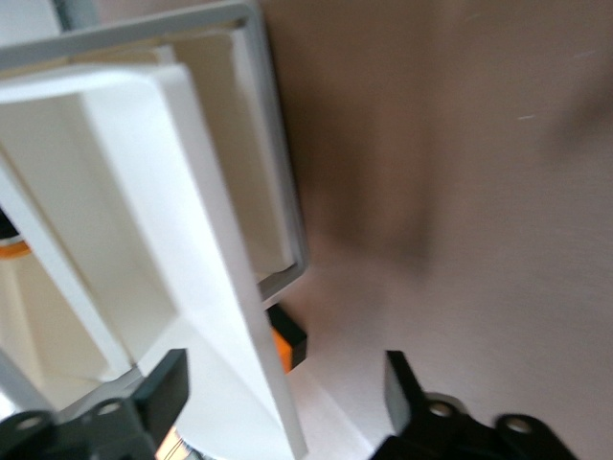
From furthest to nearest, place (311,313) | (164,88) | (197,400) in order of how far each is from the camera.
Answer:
(311,313)
(197,400)
(164,88)

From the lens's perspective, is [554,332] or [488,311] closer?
[554,332]

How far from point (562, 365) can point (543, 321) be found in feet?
0.110

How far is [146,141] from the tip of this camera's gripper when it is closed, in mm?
128

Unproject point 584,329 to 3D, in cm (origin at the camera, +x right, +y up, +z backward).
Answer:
(16.4, -5.7, -21.9)

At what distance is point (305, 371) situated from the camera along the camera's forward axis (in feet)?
2.005

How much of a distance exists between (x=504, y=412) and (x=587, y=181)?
0.209m

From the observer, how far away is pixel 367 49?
24.9 centimetres

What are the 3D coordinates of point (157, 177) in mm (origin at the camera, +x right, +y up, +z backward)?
(-79, 29, -192)

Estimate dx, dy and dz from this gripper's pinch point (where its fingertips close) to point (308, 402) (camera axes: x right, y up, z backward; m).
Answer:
(0.009, -0.240, -0.501)

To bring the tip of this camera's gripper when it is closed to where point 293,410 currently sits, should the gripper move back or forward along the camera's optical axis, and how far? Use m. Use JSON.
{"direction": "forward", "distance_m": 0.063}

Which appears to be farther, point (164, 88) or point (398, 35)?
point (398, 35)

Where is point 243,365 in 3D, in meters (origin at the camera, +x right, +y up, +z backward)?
(-0.043, -0.086, -0.241)

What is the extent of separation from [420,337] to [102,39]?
1.120 feet

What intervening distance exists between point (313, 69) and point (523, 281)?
21.8 centimetres

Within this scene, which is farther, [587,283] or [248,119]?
[248,119]

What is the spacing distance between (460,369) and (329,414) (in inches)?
14.06

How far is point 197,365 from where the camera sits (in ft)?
1.079

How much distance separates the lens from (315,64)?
0.955 feet

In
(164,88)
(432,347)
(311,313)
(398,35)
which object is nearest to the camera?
(164,88)

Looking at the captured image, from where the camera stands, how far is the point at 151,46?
0.872 feet

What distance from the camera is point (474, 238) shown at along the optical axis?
250 mm

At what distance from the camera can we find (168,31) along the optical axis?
26.5cm

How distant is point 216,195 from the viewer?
148 millimetres

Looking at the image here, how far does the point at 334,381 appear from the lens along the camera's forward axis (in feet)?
1.764

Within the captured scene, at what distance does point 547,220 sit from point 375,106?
13.3 cm

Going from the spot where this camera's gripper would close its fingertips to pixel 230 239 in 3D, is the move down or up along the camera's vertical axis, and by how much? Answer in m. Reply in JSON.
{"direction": "up", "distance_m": 0.060}
